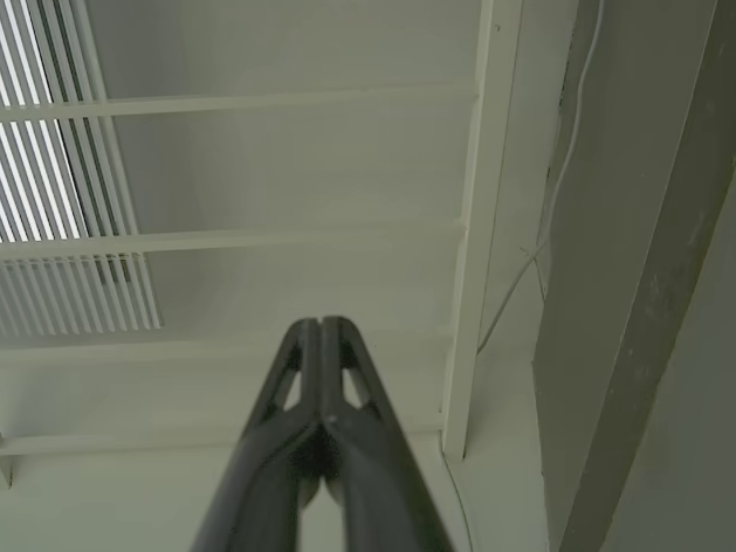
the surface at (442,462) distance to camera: 1070mm.
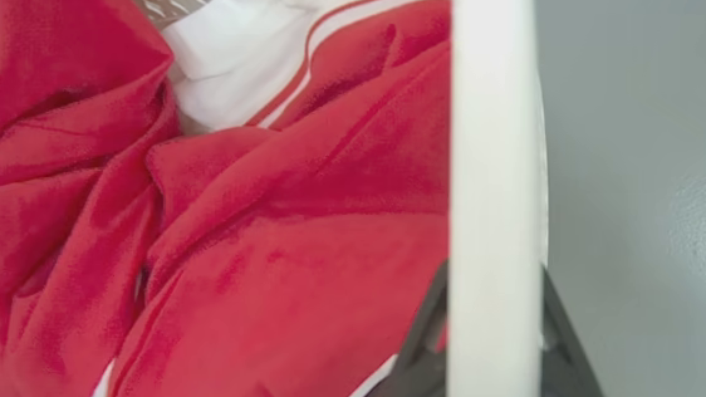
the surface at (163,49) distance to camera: 233mm.
